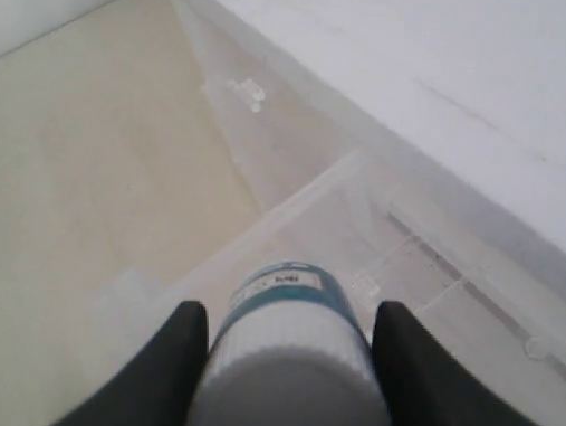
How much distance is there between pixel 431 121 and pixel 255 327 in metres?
0.091

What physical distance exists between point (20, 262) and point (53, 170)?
0.127 metres

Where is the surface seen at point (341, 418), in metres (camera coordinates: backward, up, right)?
(-0.080, -0.029, 0.008)

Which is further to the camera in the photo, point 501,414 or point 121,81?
point 121,81

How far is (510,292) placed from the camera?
20.0 cm

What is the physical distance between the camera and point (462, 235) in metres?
0.215

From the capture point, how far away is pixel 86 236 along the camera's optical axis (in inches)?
20.70

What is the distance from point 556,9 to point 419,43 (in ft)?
0.149

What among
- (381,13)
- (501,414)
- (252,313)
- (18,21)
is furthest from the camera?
(18,21)

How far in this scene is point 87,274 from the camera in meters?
0.493

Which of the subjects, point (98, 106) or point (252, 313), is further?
point (98, 106)

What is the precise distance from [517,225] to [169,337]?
3.26 inches

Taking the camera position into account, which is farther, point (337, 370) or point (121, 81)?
point (121, 81)

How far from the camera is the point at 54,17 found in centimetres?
84.4

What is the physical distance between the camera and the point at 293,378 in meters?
0.085

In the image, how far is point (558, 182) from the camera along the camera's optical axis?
0.130m

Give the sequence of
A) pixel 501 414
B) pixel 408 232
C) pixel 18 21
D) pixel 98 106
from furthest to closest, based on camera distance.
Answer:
pixel 18 21 > pixel 98 106 > pixel 408 232 > pixel 501 414

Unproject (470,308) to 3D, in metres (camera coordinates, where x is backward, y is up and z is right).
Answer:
(-0.230, -0.039, 0.078)

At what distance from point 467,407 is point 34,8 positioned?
0.906 meters

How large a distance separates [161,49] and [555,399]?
2.153 ft

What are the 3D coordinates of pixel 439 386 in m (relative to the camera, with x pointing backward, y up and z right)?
(-0.079, -0.025, 0.022)

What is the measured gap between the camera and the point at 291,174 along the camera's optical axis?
33.8cm

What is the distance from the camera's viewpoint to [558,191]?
129 millimetres
